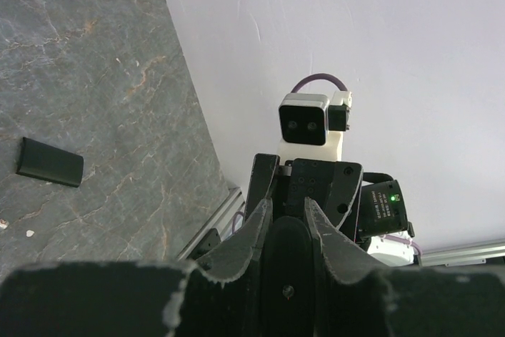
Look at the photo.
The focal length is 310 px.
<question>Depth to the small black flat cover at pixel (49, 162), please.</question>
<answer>Around 32.6 centimeters.</answer>
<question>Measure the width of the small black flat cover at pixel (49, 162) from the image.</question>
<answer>Around 3.8 centimeters.</answer>
